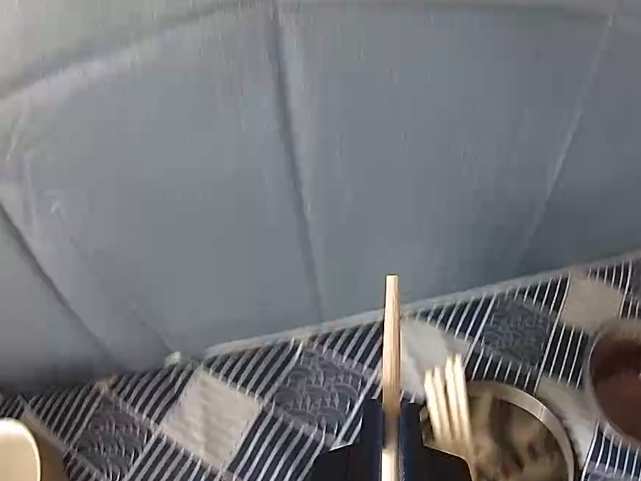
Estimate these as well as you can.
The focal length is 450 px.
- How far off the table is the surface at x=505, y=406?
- 14.6 cm
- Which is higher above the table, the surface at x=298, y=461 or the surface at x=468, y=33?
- the surface at x=468, y=33
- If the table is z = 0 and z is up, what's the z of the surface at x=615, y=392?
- 1.6 cm
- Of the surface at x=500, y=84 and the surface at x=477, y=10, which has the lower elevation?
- the surface at x=500, y=84
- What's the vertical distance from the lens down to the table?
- 38.6 cm
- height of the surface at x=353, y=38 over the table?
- 28.9 cm
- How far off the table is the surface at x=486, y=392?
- 15.3 cm
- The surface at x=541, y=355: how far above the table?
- 0.0 cm
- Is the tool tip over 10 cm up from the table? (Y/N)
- Y
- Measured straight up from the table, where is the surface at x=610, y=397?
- 1.6 cm
